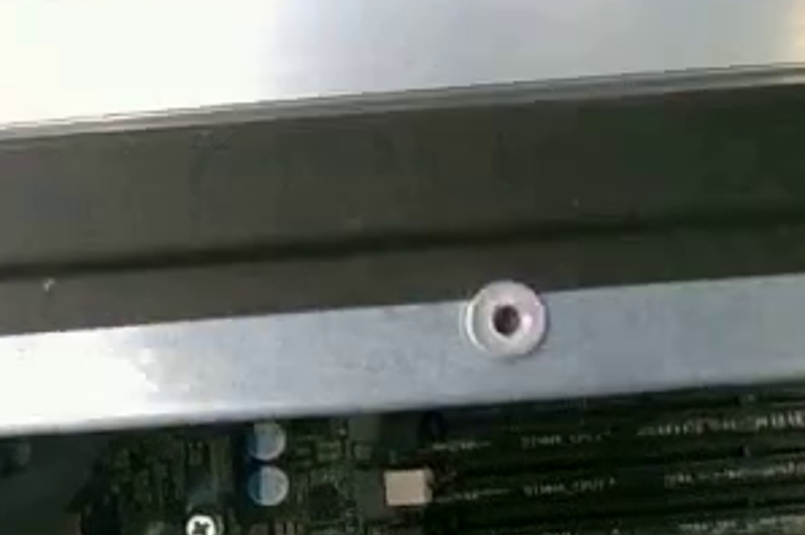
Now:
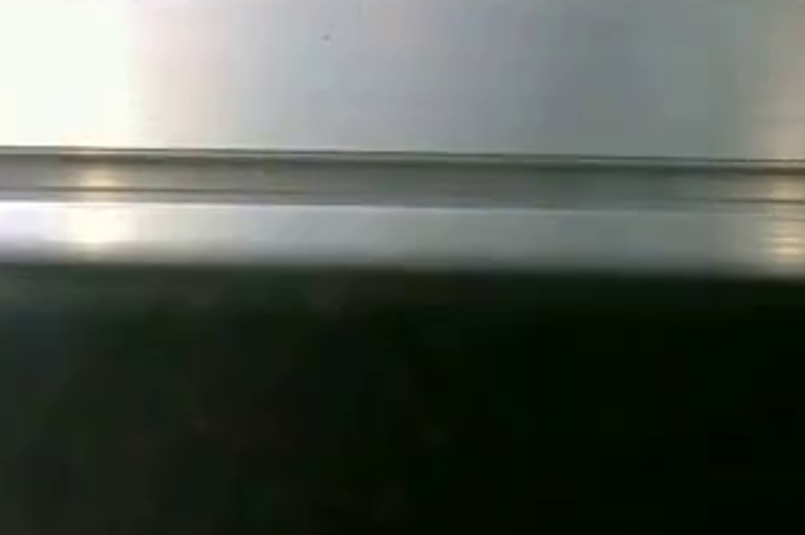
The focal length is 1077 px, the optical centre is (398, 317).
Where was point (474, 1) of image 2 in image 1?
out of view
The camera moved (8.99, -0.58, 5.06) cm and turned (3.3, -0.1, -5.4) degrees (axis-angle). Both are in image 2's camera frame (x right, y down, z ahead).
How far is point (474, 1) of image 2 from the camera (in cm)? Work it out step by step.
Match in image 1: out of view, so can't triangulate
Depth ~ 19.7 cm
